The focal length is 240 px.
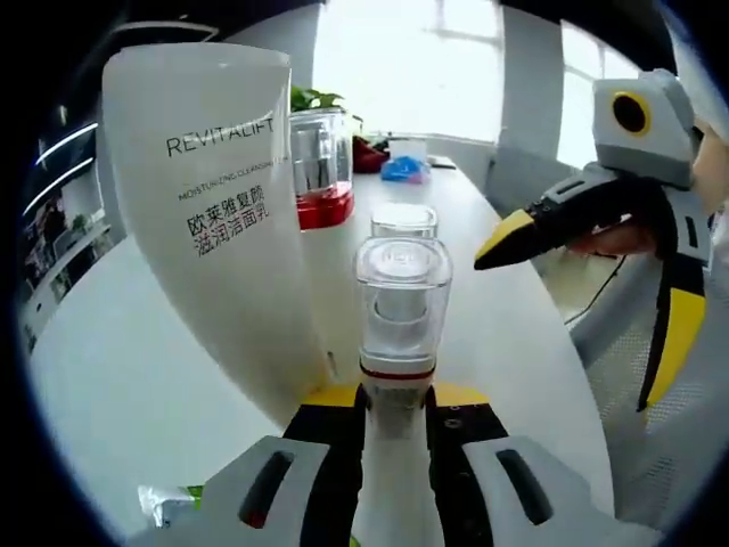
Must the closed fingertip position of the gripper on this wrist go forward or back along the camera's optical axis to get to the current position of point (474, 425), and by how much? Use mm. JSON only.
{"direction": "back", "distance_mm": 57}

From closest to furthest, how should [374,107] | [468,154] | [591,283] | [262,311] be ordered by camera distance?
[262,311] → [591,283] → [374,107] → [468,154]

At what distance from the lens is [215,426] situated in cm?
11.5

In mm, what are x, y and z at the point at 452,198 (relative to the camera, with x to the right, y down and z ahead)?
(160, -203, 560)

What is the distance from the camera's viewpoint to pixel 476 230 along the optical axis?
1.296 feet

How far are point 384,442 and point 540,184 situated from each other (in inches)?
77.41

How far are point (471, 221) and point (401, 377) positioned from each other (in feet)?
1.348

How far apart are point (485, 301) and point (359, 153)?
2.508 ft

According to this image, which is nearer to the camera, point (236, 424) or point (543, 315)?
point (236, 424)

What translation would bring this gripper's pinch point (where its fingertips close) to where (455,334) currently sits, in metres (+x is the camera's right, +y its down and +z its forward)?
(0.061, -0.003, 0.079)

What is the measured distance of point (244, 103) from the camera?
3.8 cm

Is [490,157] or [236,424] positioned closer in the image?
[236,424]

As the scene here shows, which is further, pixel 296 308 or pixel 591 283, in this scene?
pixel 591 283

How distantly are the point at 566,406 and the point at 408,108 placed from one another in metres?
2.239

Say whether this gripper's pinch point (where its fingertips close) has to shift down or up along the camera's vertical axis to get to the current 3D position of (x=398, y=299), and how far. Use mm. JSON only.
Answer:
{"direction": "up", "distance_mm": 45}

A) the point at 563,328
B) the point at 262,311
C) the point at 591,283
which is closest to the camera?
the point at 262,311

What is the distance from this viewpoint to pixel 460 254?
0.323 meters

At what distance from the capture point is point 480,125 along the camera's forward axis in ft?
5.599

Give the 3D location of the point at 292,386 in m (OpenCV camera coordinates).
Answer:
(-0.038, 0.042, 0.083)

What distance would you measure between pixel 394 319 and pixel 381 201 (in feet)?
1.583

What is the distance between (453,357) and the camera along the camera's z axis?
18.4 cm

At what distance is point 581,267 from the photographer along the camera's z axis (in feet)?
5.518

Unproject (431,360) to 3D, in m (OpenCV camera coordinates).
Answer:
(0.015, 0.029, 0.083)

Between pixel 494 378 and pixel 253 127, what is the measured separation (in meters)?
0.202

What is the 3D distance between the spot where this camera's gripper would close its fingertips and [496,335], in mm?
127

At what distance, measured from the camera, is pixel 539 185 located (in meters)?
1.479

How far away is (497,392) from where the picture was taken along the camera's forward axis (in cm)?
15.4
